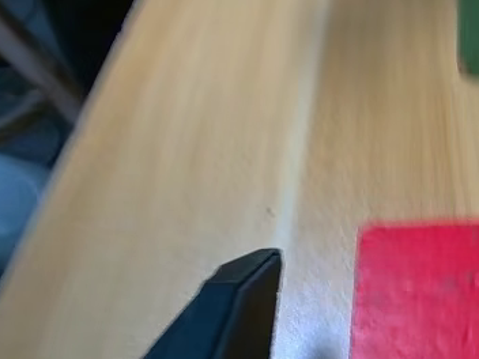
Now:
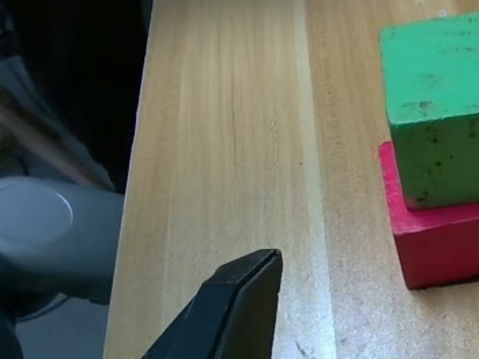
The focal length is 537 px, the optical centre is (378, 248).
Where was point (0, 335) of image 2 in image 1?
out of view
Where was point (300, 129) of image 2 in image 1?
[280, 163]
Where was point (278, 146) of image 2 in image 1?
[245, 181]
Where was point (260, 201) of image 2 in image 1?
[199, 257]
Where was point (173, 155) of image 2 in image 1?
[109, 169]
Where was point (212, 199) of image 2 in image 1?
[139, 240]
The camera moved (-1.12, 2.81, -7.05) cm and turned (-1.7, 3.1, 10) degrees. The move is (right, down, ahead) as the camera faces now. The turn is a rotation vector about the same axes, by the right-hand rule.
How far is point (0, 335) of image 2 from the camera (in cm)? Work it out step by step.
Match in image 1: out of view, so can't triangulate
Depth ≈ 37.9 cm
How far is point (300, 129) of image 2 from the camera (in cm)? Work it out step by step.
Match in image 1: (280, 163)
Lens distortion: small
With the camera's turn undone = (280, 163) rotated by (1.7, -3.1, -10) degrees = (234, 167)
Shift in x = 234 − 300 = -66 px
Pixels from centre = 234 − 378 = -144 px
Depth = (focal length × move right − pixels from centre × move ahead) / shift = (537 × (-1.12) − (-144) × (-7.05)) / (-66) = (-601.44 − 1015.2) / (-66) = -1616.64 / (-66) = 24.5 cm
